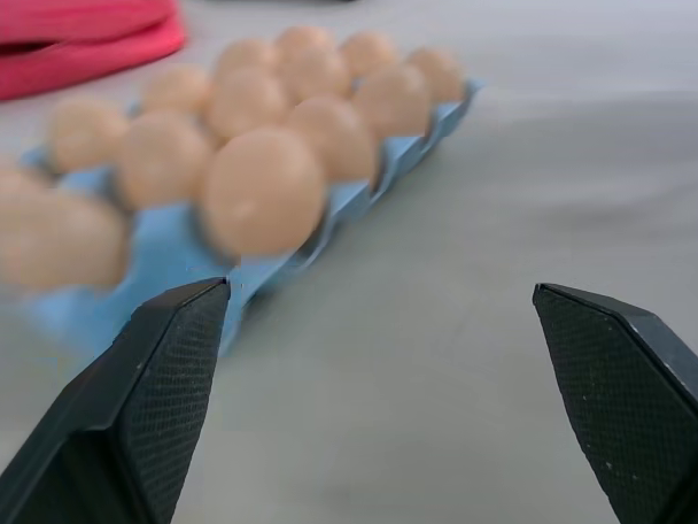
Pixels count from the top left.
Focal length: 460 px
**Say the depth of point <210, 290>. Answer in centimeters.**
Estimated at 9.1 cm.

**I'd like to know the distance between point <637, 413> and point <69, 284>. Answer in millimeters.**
They're about 151 mm apart.

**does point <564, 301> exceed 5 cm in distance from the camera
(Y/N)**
Y.

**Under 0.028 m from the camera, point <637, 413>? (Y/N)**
N.

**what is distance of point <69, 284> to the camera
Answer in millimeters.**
It's roughly 141 mm from the lens.

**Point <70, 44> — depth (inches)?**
The depth is 13.3 in.

